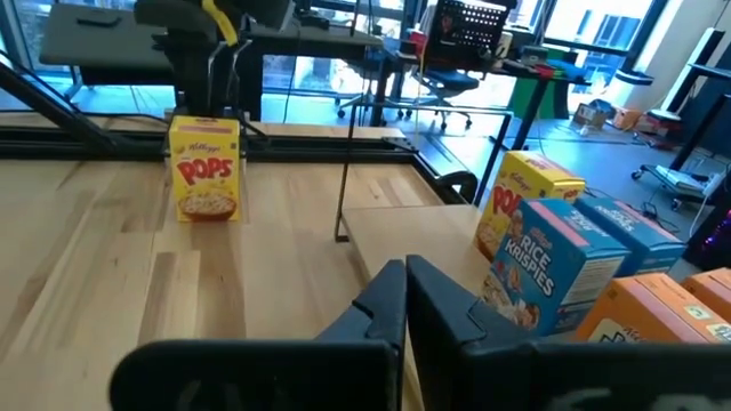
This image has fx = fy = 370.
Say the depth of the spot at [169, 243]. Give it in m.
0.421 m
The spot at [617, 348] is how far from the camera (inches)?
1.4 in
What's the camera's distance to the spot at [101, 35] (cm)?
87.2 cm
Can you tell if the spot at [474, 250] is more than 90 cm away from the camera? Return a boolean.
false
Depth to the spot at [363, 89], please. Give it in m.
3.286 m
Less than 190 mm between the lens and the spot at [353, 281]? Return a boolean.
false
